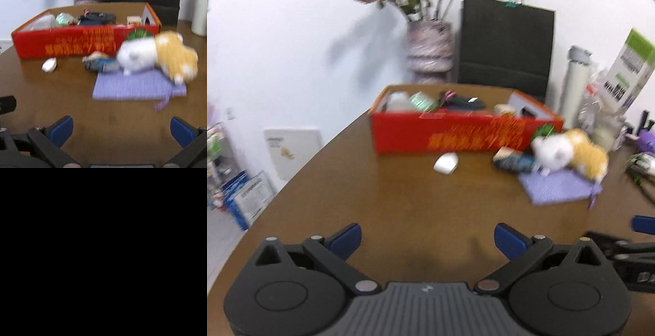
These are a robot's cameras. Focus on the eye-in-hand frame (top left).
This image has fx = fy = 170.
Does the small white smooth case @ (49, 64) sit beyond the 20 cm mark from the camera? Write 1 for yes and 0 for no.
1
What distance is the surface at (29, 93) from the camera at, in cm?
27.3 cm.
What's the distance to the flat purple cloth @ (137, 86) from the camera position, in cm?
25.8 cm.
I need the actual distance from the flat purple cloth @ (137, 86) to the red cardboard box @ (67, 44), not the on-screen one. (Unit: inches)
6.6 in.
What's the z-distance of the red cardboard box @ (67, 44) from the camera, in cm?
33.1 cm.
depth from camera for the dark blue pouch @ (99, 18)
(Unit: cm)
43.2 cm.
